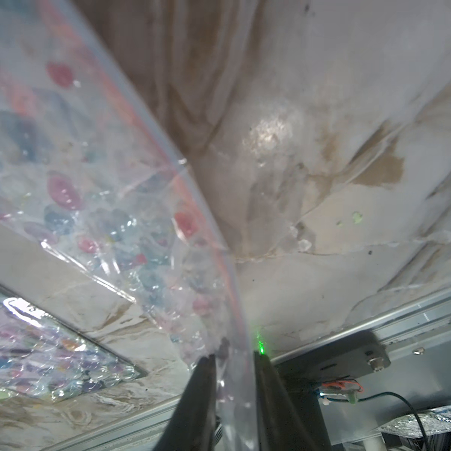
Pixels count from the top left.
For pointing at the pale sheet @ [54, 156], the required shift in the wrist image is up.
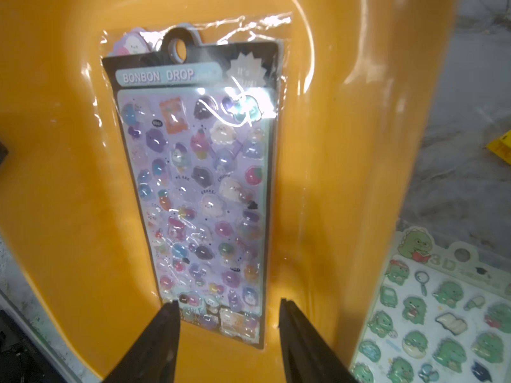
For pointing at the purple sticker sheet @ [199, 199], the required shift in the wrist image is up.
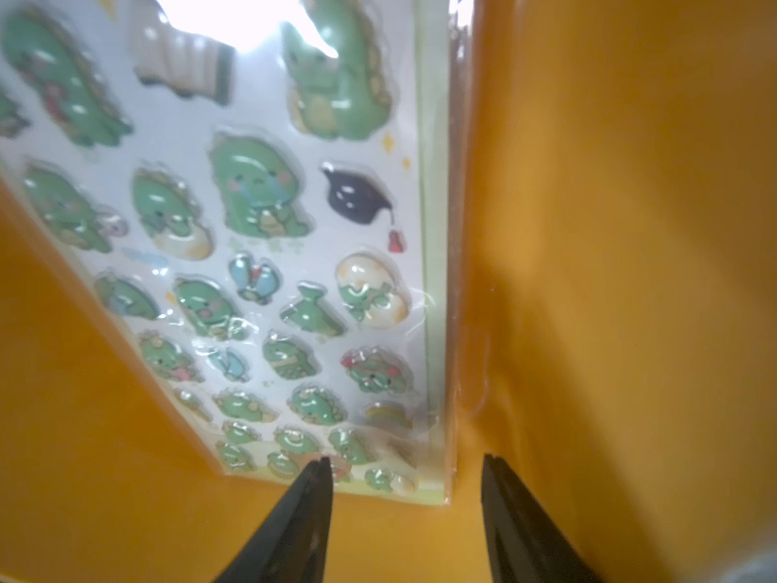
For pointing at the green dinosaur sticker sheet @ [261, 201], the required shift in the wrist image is up.
